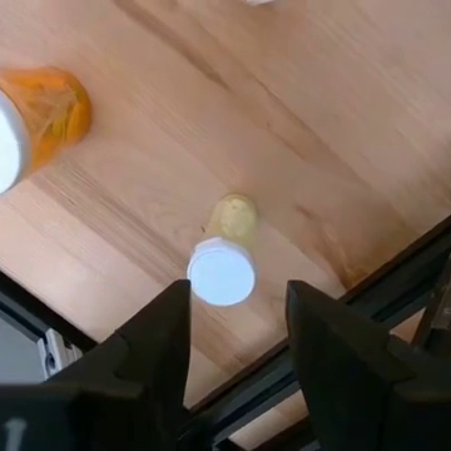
Distance from the end of the fingers to the small yellow bottle at (226, 256), please. (in millimeters) Roughly is fine. -> 40
